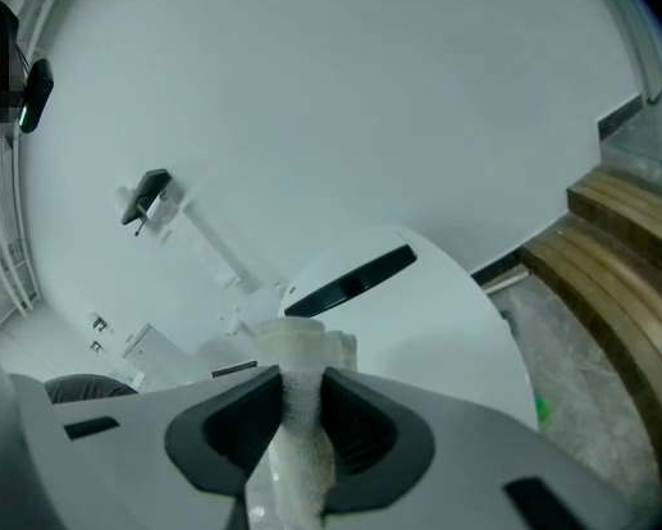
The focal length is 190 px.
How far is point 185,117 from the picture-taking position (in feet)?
1.417

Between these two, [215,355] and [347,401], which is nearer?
[347,401]

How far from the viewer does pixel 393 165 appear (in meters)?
0.536

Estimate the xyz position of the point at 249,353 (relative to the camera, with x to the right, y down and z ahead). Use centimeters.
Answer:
(-48.5, 54.0, 103.3)

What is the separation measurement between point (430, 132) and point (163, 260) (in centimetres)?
114.3

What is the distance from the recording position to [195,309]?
853 millimetres

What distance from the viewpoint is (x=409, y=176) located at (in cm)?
55.0

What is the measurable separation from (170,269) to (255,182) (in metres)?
0.608

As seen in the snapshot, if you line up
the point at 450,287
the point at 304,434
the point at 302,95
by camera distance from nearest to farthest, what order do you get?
the point at 304,434 < the point at 450,287 < the point at 302,95

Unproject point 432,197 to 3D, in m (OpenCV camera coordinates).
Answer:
(0.323, -0.212, 0.581)

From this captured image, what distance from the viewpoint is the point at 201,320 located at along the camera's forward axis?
2.943ft

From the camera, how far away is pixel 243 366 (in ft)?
3.657

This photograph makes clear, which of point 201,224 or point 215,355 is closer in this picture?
point 201,224

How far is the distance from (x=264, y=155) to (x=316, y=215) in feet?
0.806

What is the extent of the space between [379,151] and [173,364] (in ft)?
3.750

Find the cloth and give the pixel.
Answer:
(304, 348)

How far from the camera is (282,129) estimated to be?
1.583 feet

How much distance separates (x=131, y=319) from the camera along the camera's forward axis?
3.163 feet
